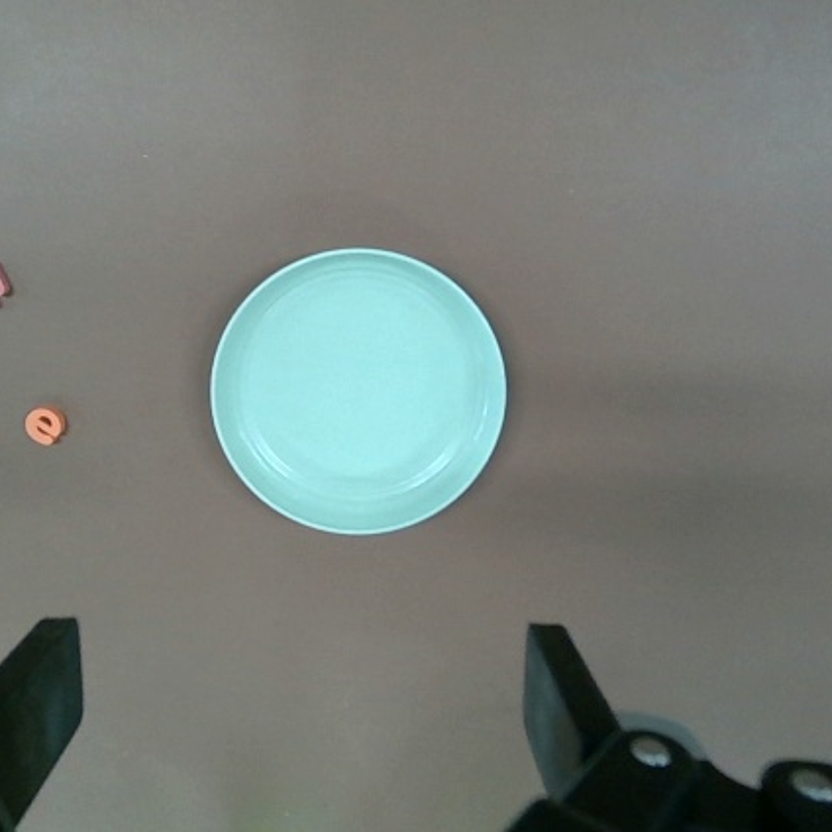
How big is the sideways gap from the hand to the blue plate at (358, 371), and which way? [cm]
Answer: right: 1.3
i need the depth for the blue plate at (358, 371)
[cm] Digits only.
Answer: 52.7
